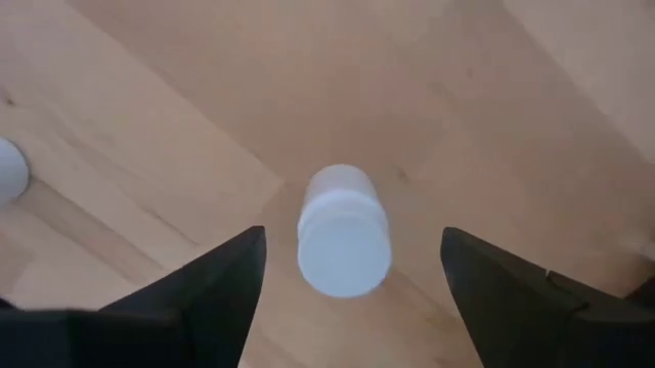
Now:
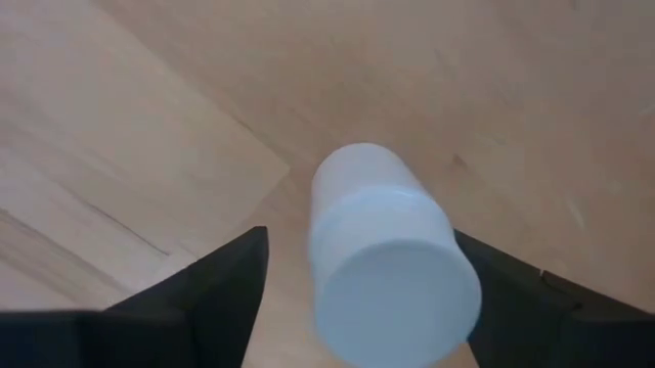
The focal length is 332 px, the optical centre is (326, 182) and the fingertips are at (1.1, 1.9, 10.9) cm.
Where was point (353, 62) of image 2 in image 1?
[327, 107]
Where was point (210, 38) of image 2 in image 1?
[231, 92]
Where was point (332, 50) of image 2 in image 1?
[312, 99]
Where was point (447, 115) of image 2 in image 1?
[393, 139]
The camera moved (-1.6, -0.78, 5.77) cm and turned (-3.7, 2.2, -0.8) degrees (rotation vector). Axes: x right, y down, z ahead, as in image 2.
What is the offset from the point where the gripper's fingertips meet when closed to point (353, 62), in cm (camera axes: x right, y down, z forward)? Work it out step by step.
Match in image 1: (327, 107)
Lens distortion: small
With the camera's turn undone = (327, 107) rotated by (3.7, -2.2, 0.8) degrees = (315, 84)
Disparity in x = 315 - 353 = -38 px
Pixels from centre = 315 - 326 = -11 px
Depth = (focal length * move right - pixels from centre * move ahead) / disparity = (332 * (-1.6) - (-11) * 5.77) / (-38) = (-531.2 - (-63.47)) / (-38) = -467.73 / (-38) = 12.3 cm
Right of the camera = (x - centre x) * depth / focal length = (353 - 326) * 12.3 / 332 = 1.0 cm
Down from the camera = (y - centre y) * depth / focal length = (62 - 182) * 12.3 / 332 = -4.4 cm
From the fingertips = (right, down, depth) - fingertips = (1.0, -4.4, 12.3) - (1.1, 1.9, 10.9) = (-0.1, -6.3, 1.4) cm
Would closing now pinch that exact spot? no
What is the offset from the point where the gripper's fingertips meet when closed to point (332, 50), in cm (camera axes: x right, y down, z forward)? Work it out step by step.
Match in image 1: (312, 99)
Lens distortion: small
With the camera's turn undone = (312, 99) rotated by (3.7, -2.2, 0.8) degrees = (300, 75)
Disparity in x = 300 - 332 = -32 px
Pixels from centre = 300 - 326 = -26 px
Depth = (focal length * move right - pixels from centre * move ahead) / disparity = (332 * (-1.6) - (-26) * 5.77) / (-32) = (-531.2 - (-150.02)) / (-32) = -381.18 / (-32) = 11.9 cm
Right of the camera = (x - centre x) * depth / focal length = (332 - 326) * 11.9 / 332 = 0.2 cm
Down from the camera = (y - centre y) * depth / focal length = (50 - 182) * 11.9 / 332 = -4.7 cm
From the fingertips = (right, down, depth) - fingertips = (0.2, -4.7, 11.9) - (1.1, 1.9, 10.9) = (-0.9, -6.6, 1.0) cm
Would closing now pinch that exact spot? no
